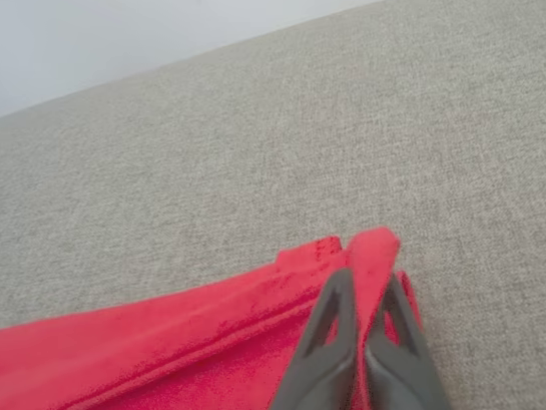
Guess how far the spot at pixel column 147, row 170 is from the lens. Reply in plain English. The spot at pixel column 147, row 170 sits about 24.7 centimeters away.
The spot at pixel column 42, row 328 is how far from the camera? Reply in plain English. It's roughly 18.7 centimeters from the lens.
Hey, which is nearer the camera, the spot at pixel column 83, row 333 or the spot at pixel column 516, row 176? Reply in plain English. The spot at pixel column 516, row 176 is the nearer one.
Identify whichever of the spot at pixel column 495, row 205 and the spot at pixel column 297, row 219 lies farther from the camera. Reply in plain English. The spot at pixel column 297, row 219 is more distant.
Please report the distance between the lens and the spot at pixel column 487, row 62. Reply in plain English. Maybe 20.8 centimeters.
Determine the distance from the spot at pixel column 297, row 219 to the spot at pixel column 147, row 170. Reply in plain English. My estimate is 9.6 centimeters.
